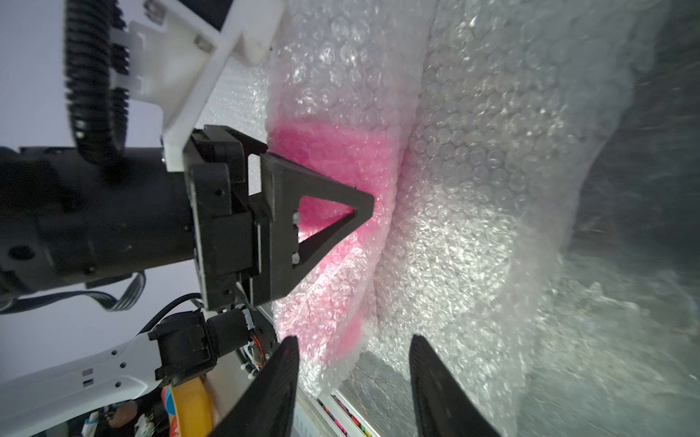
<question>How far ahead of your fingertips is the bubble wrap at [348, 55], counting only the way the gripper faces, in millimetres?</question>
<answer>around 79mm</answer>
